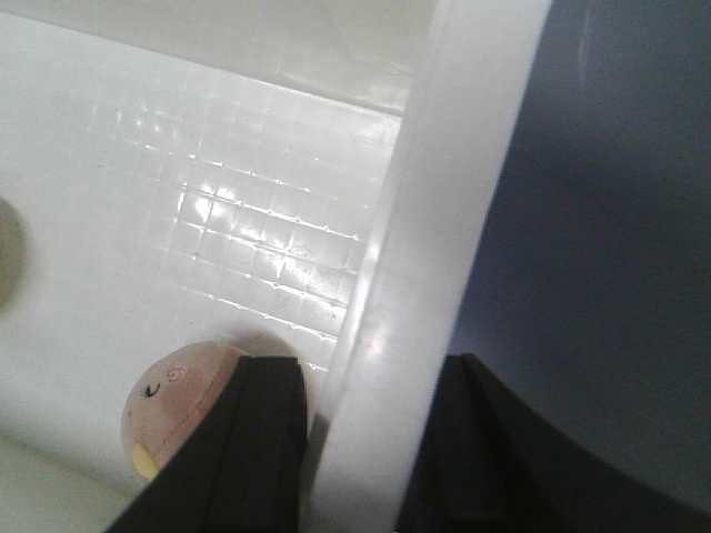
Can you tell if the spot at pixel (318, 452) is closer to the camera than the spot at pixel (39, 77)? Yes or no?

Yes

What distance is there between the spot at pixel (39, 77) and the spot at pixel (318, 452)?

350 mm

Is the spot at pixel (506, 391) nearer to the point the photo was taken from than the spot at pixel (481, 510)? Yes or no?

No

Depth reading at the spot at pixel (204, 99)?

323 mm

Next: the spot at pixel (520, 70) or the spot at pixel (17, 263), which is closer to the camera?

The spot at pixel (520, 70)

